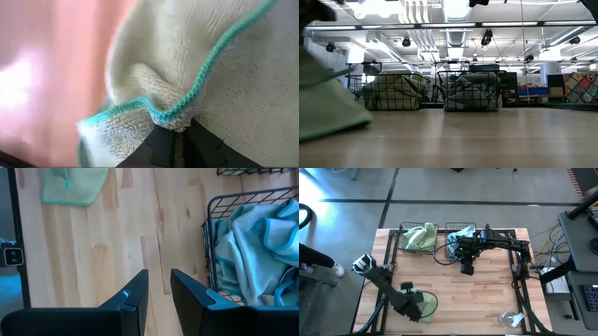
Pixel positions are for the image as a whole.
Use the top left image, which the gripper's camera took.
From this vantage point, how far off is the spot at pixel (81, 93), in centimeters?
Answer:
23.3 cm
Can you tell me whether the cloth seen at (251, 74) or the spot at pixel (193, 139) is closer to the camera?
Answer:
the spot at pixel (193, 139)
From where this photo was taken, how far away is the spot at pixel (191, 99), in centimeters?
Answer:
9.0 cm
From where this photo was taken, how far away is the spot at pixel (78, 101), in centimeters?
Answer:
23.7 cm
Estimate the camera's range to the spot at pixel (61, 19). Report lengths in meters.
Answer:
0.217 m
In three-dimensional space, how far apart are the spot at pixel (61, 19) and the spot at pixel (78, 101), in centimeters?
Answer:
8.9 cm
